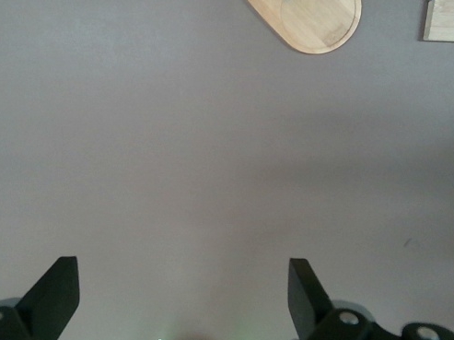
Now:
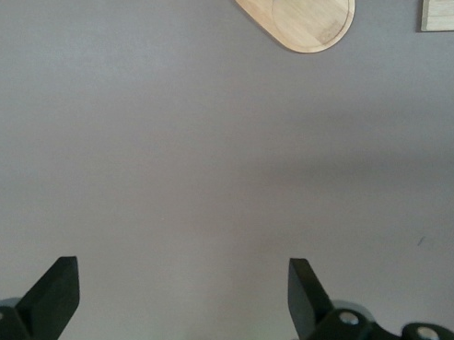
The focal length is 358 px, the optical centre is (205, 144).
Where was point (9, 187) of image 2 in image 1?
[11, 166]
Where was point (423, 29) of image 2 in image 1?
[425, 39]
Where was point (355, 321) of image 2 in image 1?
on the gripper
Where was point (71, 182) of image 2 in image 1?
[72, 165]
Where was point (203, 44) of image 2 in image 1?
[210, 38]
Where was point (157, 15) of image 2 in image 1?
[167, 6]
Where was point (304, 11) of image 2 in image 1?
[311, 13]
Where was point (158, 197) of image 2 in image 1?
[157, 185]
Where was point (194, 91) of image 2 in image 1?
[199, 84]
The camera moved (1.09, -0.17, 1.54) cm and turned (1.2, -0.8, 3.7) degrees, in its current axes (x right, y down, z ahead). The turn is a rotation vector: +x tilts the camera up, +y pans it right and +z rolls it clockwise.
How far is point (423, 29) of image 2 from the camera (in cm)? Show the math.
In image 1: (425, 39)
Lens distortion: small
Without the rotation = (425, 39) rotated by (-1.2, 0.8, -3.7) degrees = (423, 32)
Shift in y = 32 - 29 = 3 px, too small to triangulate
Depth ~ 55.4 cm
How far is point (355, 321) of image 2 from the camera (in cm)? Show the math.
In image 1: it moves with the camera, so can't triangulate
Depth ~ 10.3 cm
